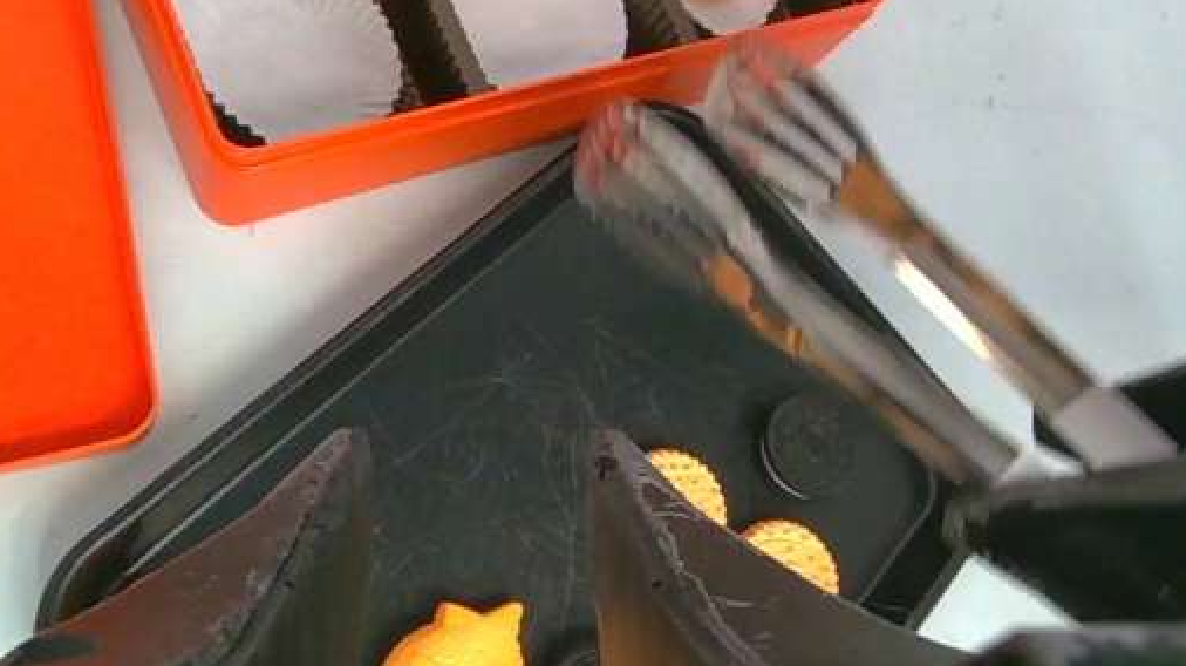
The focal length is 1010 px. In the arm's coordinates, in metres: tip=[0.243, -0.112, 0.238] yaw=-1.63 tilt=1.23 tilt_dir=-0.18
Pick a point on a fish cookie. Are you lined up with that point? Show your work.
Fish cookie: pixel (458, 653)
Going straight down, the gripper lands at: (276, 587)
Error right in the image ≈ 0.062 m
Error up in the image ≈ -0.022 m
Image right, in the arm's axes = (cos(yaw), sin(yaw)) = (cos(-1.63), sin(-1.63)) = (-0.059, -0.998)
Image up, in the arm's axes = (-sin(yaw), cos(yaw)) = (0.998, -0.059)
Move = error right × image right + error up × image up = 0.062 × (-0.059, -0.998) + (-0.022) × (0.998, -0.059) = (-0.026, -0.061) m
Target = tip + move = (0.243, -0.112) + (-0.026, -0.061) = (0.217, -0.173) m
Length of the move = √((-0.026)² + (-0.061)²) = 0.066 m
Lined up (within 0.02 m)? 0.066 ≥ 0.02, so no
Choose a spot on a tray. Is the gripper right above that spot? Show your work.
Tray: pixel (528, 343)
Going straight down, the gripper lands at: (276, 587)
Error right in the image ≈ 0.096 m
Error up in the image ≈ 0.099 m
Image right, in the arm's axes = (cos(yaw), sin(yaw)) = (cos(-1.63), sin(-1.63)) = (-0.059, -0.998)
Image up, in the arm's axes = (-sin(yaw), cos(yaw)) = (0.998, -0.059)
Move = error right × image right + error up × image up = 0.096 × (-0.059, -0.998) + 0.099 × (0.998, -0.059) = (0.093, -0.102) m
Target = tip + move = (0.243, -0.112) + (0.093, -0.102) = (0.336, -0.214) m
Length of the move = √(0.093² + (-0.102)²) = 0.138 m
Lined up (within 0.02 m)? 0.138 ≥ 0.02, so no
